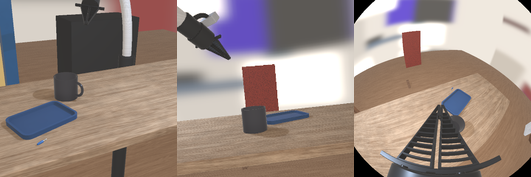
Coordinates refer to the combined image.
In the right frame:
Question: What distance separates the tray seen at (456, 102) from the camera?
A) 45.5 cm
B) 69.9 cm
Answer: A)

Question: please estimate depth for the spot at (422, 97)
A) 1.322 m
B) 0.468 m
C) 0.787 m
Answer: B)

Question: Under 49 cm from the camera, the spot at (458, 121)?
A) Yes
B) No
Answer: A)

